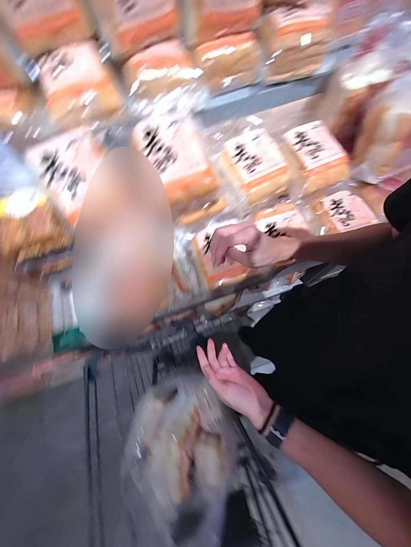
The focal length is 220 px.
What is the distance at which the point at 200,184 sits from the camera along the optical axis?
1.378ft

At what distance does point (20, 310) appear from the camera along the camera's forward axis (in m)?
0.514

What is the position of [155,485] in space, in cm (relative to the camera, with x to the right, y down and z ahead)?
(-15.6, 65.7, 66.6)

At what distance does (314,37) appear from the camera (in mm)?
482

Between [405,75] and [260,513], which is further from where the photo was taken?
[260,513]

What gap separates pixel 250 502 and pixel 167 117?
109.9cm

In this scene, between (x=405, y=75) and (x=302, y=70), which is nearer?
(x=405, y=75)

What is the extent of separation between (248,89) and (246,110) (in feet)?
0.140

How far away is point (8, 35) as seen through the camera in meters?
0.385

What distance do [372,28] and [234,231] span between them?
56.8cm

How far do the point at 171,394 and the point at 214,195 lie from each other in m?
0.664

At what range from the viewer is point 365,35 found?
1.532 ft

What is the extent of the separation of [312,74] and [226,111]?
0.232 meters

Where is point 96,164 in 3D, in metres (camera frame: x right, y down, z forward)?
(-0.217, -0.216, 0.427)

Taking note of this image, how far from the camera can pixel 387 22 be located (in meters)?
0.473

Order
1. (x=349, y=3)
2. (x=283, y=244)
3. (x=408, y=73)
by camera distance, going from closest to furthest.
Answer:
(x=283, y=244)
(x=408, y=73)
(x=349, y=3)

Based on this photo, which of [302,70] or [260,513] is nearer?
[302,70]

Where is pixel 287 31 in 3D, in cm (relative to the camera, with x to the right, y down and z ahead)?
(17.8, -52.6, 46.6)

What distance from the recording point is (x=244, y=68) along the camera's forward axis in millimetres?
507

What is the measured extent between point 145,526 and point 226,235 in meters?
0.830

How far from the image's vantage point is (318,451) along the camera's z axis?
0.339 metres

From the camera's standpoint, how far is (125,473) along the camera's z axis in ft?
2.106

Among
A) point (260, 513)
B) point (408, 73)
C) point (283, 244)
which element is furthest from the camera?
point (260, 513)
